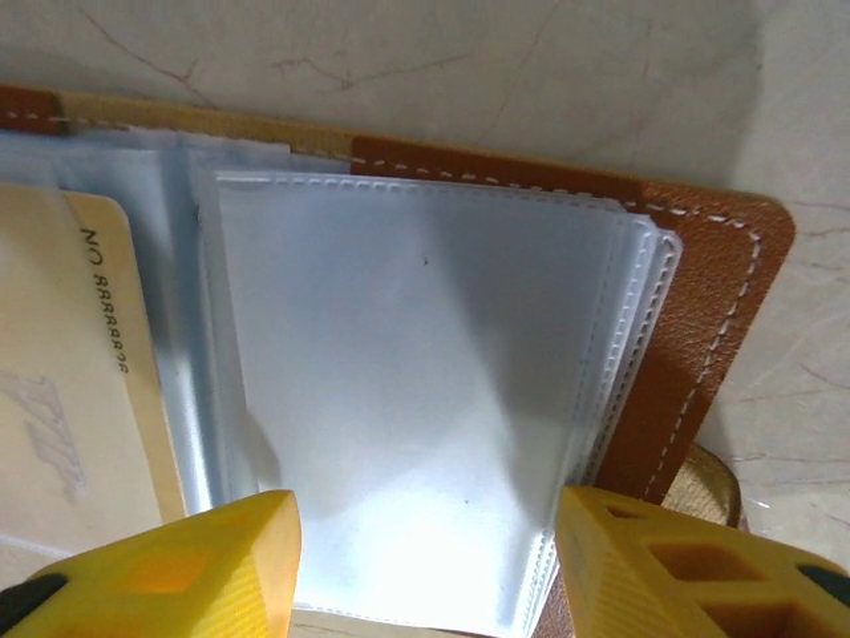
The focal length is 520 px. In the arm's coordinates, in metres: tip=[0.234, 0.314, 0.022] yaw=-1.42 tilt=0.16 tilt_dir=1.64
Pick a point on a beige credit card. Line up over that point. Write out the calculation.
Beige credit card: at (67, 386)
Going straight down, the gripper lands at: (430, 501)
Error right in the picture ≈ -0.064 m
Error up in the picture ≈ 0.023 m
Picture right, in the arm's axes = (cos(yaw), sin(yaw)) = (cos(-1.42), sin(-1.42)) = (0.150, -0.989)
Picture up, in the arm's axes = (-sin(yaw), cos(yaw)) = (0.989, 0.150)
Move = error right × picture right + error up × picture up = -0.064 × (0.150, -0.989) + 0.023 × (0.989, 0.150) = (0.013, 0.067) m
Goal = tip + move = (0.234, 0.314) + (0.013, 0.067) = (0.247, 0.381) m
Length of the move = √(0.013² + 0.067²) = 0.068 m
Lined up to begin with (within 0.02 m)? 0.068 ≥ 0.02, so no
